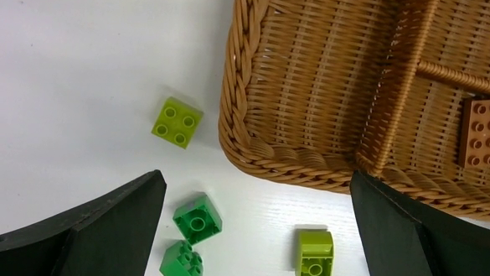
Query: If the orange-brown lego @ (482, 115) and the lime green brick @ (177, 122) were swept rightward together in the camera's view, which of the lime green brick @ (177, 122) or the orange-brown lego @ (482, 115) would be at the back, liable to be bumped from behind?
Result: the lime green brick
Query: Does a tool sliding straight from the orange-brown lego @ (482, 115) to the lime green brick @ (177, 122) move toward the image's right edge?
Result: no
